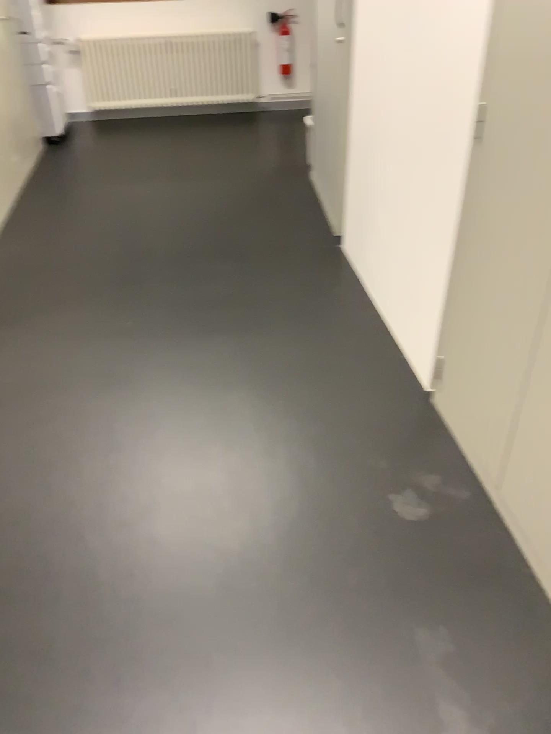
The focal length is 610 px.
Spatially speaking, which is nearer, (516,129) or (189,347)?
(516,129)

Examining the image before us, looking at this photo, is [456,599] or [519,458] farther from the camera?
[519,458]

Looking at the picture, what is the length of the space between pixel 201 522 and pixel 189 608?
27 cm

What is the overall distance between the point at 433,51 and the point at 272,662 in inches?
74.4

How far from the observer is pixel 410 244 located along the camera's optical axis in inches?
94.1

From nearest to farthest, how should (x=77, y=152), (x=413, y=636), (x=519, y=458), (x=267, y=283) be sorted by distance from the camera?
(x=413, y=636), (x=519, y=458), (x=267, y=283), (x=77, y=152)

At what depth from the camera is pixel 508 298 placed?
1616 millimetres

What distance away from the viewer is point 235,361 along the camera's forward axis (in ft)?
7.91

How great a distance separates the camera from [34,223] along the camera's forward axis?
364cm

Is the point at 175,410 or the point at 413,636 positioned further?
the point at 175,410

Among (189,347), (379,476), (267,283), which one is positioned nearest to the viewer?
(379,476)

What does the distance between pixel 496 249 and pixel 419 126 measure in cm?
76

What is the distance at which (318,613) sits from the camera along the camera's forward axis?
4.93ft

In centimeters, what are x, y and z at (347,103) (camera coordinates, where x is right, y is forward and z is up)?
(34, 290, 121)

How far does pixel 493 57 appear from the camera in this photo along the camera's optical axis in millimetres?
1649

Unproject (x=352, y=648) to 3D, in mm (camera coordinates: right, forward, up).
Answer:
(183, 1427, -672)

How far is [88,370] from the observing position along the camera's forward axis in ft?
7.82

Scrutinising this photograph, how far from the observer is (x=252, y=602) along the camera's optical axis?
1.53 meters

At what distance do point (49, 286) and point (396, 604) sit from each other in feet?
7.33

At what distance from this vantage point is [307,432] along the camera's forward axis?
6.72ft

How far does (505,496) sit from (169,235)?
93.8 inches

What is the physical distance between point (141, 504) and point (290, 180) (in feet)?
9.51

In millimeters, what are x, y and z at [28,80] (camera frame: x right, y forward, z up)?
(-1681, 4203, 1910)
